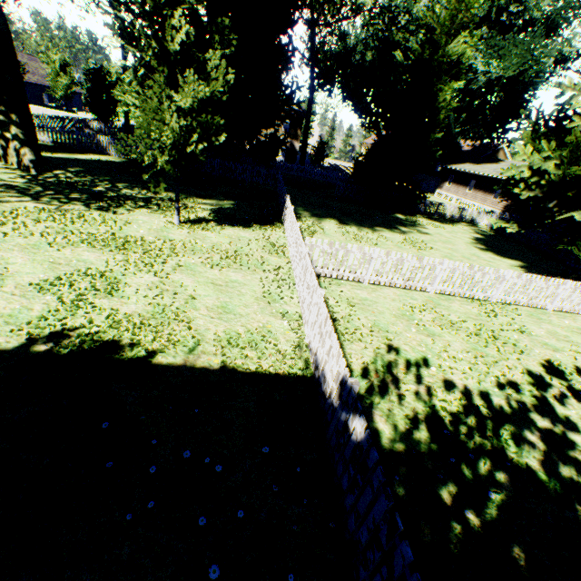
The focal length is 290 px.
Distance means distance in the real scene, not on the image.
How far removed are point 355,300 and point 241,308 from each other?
3.54m

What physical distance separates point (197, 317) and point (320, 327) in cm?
284

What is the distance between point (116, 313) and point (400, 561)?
609 centimetres

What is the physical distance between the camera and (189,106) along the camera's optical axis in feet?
29.0

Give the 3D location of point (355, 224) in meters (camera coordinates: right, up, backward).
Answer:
(3.97, 4.03, -17.77)

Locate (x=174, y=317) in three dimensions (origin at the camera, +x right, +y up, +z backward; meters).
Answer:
(-2.53, -0.59, -6.36)

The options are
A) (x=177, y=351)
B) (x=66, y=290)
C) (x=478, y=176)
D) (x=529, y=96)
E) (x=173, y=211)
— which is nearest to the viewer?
(x=177, y=351)

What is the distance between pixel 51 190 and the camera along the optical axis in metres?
12.7

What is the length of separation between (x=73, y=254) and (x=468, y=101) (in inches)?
1860

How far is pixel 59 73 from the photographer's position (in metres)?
39.6

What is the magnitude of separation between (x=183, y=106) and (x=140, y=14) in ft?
86.3

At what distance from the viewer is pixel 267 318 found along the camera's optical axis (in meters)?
7.02

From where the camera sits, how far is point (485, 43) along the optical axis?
33.7 meters

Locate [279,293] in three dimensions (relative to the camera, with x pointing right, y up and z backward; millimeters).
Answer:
(-321, -90, -8219)

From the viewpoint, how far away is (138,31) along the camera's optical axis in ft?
27.1

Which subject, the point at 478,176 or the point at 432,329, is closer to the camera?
the point at 432,329

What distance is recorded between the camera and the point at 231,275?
8.63 meters

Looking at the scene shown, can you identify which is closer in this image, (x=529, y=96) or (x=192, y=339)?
(x=192, y=339)

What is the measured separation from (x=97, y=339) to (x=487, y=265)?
1725 centimetres

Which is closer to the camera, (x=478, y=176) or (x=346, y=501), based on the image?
(x=346, y=501)

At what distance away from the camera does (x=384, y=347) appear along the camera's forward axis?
272 inches

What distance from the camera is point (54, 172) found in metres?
15.1

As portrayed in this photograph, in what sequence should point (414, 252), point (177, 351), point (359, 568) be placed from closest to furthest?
point (359, 568) → point (177, 351) → point (414, 252)
